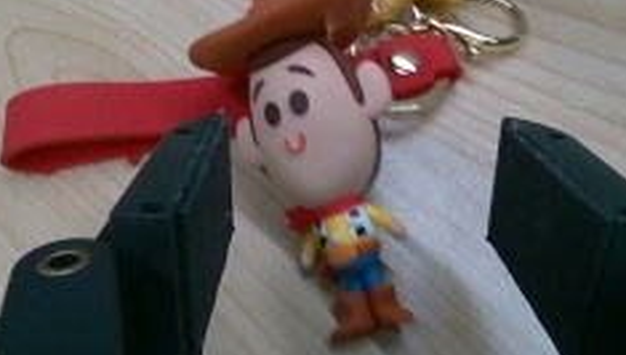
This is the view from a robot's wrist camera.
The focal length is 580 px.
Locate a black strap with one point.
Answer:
no black strap in this image
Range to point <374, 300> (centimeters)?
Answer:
11.3 cm
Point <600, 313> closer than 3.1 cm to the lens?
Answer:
no
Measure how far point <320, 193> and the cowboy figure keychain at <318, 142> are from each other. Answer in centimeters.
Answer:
1.0 cm
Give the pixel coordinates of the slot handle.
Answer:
not in view
